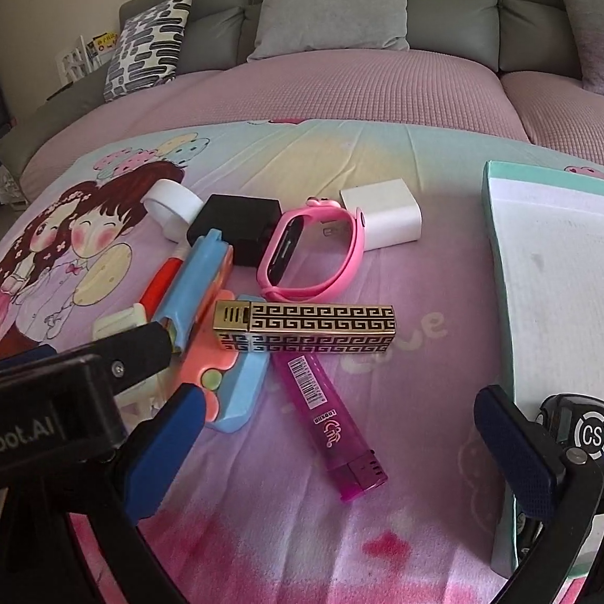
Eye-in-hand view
If the camera may only move in a straight line, which of the purple tube or the pink watch is the longer trip to bump?

the pink watch

Suppose the image is mirrored top-to-bottom; is the purple tube then positioned higher in it than the pink watch?

yes

Scanning the picture right to left like Arabic text, which would you reach first, the gold patterned lighter or the purple tube?

the purple tube

Coming at the gold patterned lighter from the side opposite the purple tube: is that the left or right in the camera image?

left

Towing the pink watch and the purple tube away from the lens together, is the purple tube the trailing one?

yes

